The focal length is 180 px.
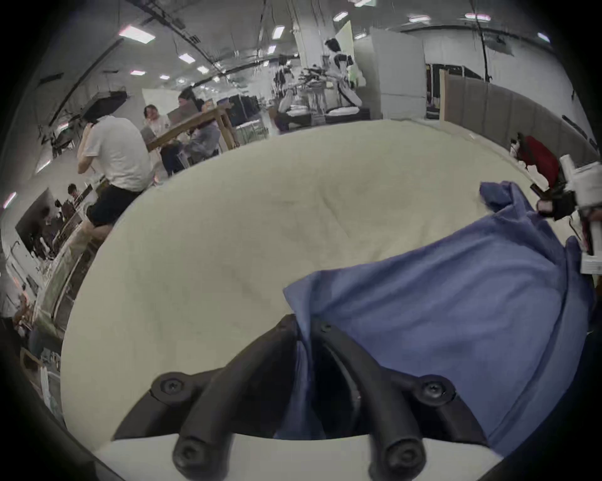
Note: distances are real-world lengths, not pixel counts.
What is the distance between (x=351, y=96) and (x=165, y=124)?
260.1 centimetres

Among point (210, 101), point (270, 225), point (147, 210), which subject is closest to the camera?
point (270, 225)

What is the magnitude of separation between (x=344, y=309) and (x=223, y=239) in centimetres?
21.0

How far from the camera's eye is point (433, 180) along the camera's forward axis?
280 mm

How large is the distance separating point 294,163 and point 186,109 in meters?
1.759

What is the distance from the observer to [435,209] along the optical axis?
226mm

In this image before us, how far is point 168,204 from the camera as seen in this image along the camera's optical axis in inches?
17.71

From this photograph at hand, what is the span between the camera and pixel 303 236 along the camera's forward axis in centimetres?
23.5

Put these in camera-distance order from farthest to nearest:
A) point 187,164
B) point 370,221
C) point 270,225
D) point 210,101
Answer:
point 187,164 > point 210,101 > point 270,225 > point 370,221

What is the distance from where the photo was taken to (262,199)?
0.323 meters

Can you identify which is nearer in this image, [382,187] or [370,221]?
[370,221]

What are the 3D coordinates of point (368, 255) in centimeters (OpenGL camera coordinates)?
(7.7, -1.7, -19.5)

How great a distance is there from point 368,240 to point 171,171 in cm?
252.8

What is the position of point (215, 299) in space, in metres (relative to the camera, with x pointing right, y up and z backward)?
(-0.102, -0.070, -0.189)

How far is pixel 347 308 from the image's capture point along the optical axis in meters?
0.145

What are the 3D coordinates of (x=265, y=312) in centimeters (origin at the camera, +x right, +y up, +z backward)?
(-3.7, -7.3, -16.9)

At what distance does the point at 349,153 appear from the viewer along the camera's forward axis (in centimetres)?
41.9

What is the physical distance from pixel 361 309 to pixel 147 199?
88.8cm

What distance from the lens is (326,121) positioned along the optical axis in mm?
2408

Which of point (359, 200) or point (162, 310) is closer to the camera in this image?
point (162, 310)

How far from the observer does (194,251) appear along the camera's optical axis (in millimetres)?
259

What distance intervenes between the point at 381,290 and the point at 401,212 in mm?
142
